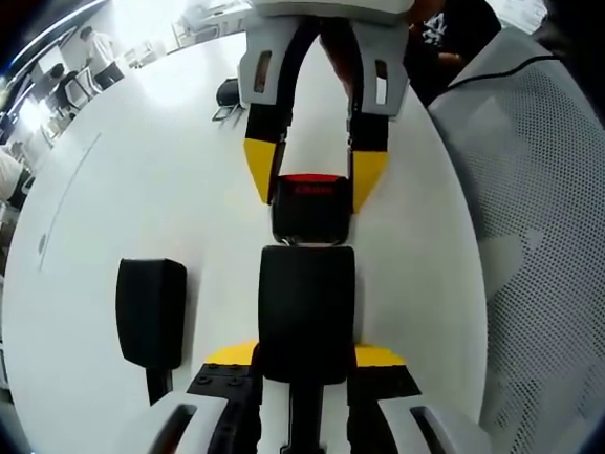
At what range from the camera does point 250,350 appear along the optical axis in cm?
8.9

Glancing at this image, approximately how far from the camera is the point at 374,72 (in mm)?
97

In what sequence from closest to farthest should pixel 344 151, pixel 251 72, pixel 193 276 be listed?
1. pixel 251 72
2. pixel 193 276
3. pixel 344 151

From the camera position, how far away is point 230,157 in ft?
0.657

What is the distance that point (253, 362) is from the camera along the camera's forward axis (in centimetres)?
8.0

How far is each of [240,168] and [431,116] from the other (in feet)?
0.773

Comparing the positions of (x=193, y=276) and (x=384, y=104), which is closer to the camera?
(x=384, y=104)

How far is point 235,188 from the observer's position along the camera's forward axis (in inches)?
7.24

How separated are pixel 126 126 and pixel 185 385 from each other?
39.3 centimetres

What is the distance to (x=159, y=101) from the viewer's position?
27.9cm

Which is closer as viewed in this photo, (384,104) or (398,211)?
(384,104)

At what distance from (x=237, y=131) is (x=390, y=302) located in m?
0.218

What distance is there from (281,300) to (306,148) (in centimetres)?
14.9

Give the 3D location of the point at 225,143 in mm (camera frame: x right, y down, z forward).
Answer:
(-80, -88, 210)

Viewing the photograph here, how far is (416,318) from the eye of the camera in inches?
5.21

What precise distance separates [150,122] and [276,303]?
0.332 meters

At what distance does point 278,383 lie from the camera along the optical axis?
0.119 meters

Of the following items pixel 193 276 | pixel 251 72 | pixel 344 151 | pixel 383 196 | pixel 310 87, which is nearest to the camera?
pixel 251 72

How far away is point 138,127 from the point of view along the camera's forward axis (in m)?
0.251

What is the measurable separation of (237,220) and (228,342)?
93mm

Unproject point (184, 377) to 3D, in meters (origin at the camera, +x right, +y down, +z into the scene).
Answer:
(-0.088, 0.111, 0.118)

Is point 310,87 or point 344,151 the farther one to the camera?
point 310,87

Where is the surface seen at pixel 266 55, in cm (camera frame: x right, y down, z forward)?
(-1.9, -9.5, 9.4)
